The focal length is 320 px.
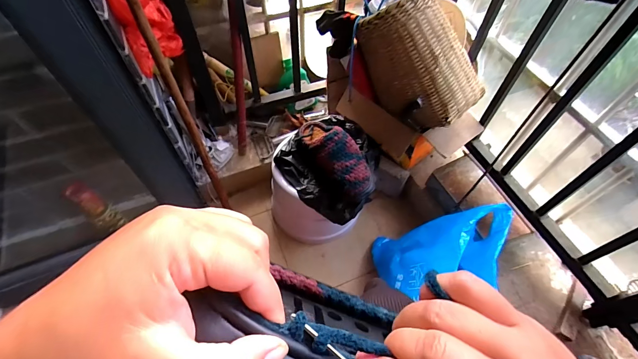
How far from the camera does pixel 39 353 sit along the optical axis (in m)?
0.113

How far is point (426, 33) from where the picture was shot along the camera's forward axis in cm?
70.0

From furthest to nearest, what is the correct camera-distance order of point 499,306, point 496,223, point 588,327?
point 588,327 > point 496,223 > point 499,306

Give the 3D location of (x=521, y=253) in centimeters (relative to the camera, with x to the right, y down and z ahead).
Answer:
(54.7, 20.1, 87.4)

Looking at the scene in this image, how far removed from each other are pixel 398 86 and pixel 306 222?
49.6 cm

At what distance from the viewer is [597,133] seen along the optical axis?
724 millimetres

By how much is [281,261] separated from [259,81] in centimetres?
59.9

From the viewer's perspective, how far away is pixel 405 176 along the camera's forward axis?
1023 mm

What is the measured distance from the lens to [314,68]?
43.81 inches

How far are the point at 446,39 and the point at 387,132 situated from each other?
28.0cm

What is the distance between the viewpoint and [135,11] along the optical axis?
1.781 ft

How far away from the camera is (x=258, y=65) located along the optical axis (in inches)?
41.66

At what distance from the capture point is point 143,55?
0.659 metres

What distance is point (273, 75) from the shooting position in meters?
1.104

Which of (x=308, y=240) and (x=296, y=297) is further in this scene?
(x=308, y=240)

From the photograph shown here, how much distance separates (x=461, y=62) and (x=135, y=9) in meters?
0.672

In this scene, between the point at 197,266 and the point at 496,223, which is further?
the point at 496,223

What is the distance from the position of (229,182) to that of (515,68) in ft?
2.717

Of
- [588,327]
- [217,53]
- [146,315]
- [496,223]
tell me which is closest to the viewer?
[146,315]

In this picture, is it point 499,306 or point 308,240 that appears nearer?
point 499,306

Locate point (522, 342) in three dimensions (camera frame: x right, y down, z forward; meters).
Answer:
(0.085, 0.068, 0.134)

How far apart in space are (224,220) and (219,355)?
0.060 meters

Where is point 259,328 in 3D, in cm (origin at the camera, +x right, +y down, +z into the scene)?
(-2.7, 6.8, 14.7)
